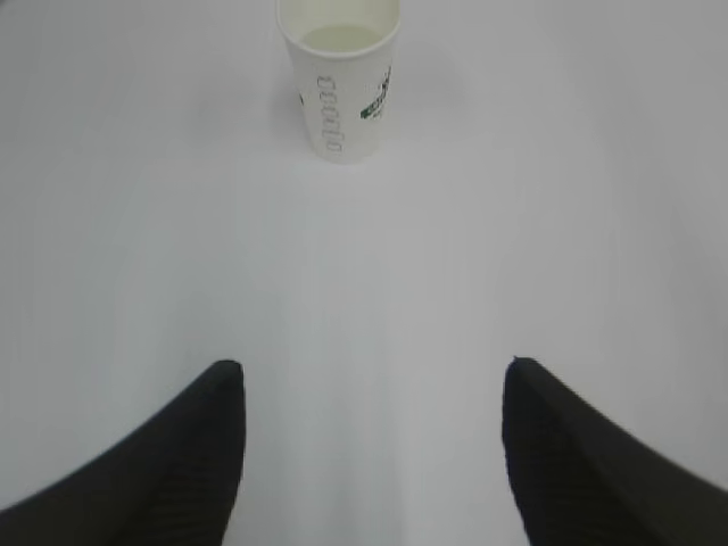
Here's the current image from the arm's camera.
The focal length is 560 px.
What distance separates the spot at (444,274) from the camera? 39.6 centimetres
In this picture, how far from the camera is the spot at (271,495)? 31.6 centimetres
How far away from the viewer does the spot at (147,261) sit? 40.3 centimetres
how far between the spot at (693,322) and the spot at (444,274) 16.5 centimetres
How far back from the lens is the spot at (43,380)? 35.4 centimetres
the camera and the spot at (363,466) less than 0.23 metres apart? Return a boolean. False
